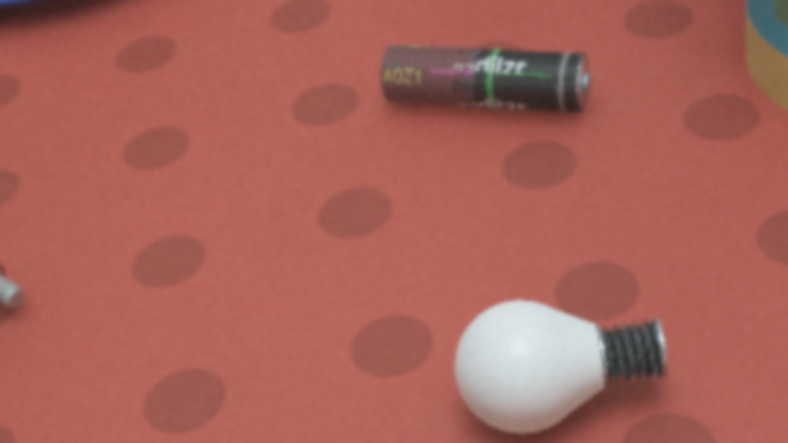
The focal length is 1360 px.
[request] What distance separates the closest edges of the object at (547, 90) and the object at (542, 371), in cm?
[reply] 7.6
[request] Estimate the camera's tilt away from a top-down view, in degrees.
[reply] 49
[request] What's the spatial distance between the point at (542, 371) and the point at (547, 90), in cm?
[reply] 9.9
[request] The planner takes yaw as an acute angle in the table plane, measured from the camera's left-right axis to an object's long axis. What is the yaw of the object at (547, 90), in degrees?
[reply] 18
